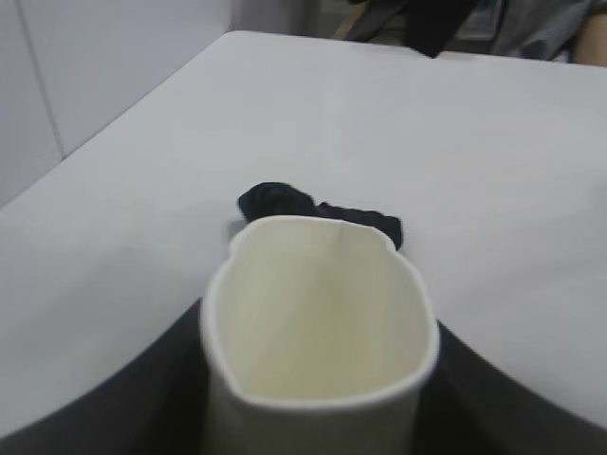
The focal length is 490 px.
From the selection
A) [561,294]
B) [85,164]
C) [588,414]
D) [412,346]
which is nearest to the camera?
[412,346]

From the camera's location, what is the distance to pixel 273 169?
0.448 metres

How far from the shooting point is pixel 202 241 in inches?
14.57

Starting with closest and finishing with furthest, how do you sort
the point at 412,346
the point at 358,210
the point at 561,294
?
1. the point at 412,346
2. the point at 561,294
3. the point at 358,210

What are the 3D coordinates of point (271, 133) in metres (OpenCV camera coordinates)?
(-0.039, -0.084, 0.505)

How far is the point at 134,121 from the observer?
540mm

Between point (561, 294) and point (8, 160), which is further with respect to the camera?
point (8, 160)

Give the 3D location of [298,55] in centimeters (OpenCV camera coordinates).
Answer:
(-1.6, -22.4, 69.1)

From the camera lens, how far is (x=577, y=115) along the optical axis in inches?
20.81

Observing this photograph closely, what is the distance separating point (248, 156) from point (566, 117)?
0.340 m

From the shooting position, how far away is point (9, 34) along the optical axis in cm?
40.2

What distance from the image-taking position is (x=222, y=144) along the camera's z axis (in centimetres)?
48.9

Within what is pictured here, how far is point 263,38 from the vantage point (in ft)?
2.458

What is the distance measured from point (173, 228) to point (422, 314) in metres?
0.304

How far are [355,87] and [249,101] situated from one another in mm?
130

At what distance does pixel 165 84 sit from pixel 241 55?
13.0cm

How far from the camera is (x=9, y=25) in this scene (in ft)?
1.313

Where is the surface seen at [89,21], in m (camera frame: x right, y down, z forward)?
(-0.217, -0.191, 0.487)

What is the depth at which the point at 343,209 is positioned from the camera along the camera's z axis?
395 millimetres

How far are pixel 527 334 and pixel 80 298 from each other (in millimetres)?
292

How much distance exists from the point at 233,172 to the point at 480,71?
374 millimetres

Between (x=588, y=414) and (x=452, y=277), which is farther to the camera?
(x=452, y=277)

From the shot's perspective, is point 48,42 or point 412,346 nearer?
point 412,346
